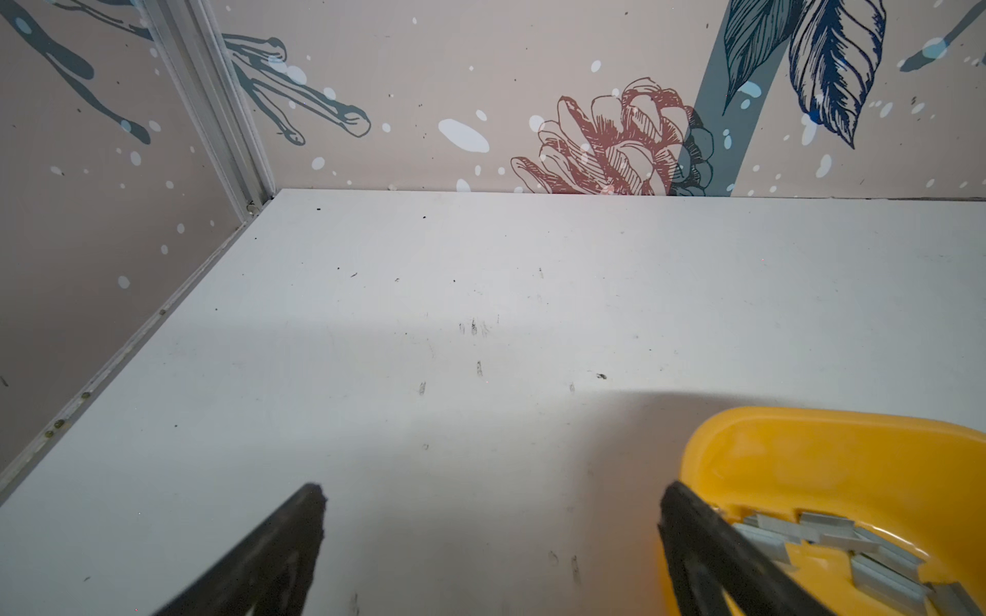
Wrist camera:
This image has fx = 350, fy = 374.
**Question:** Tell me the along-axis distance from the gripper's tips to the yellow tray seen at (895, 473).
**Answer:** 4.7 cm

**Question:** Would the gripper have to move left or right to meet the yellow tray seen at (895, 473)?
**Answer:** Right

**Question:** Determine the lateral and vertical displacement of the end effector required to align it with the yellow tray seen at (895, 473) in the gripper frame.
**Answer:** Right by 19.0 cm and down by 5.2 cm

